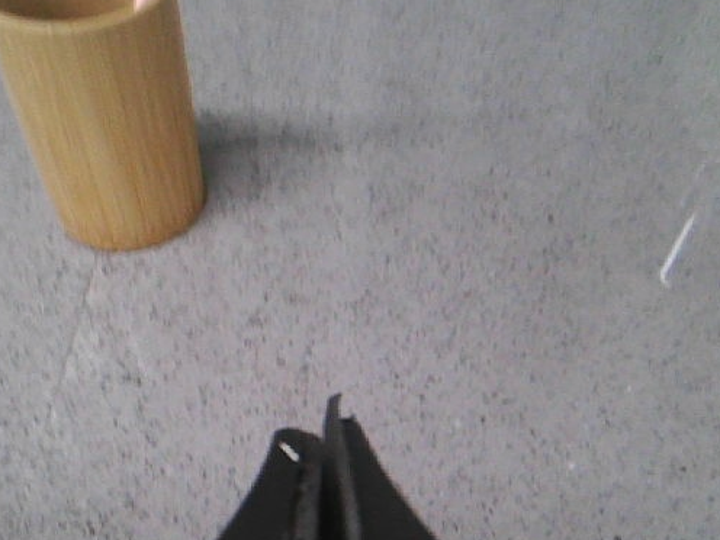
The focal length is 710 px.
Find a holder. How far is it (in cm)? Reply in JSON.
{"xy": [100, 106], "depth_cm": 29.7}
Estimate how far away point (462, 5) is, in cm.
51.7
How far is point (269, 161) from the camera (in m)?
0.412
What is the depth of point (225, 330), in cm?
33.8
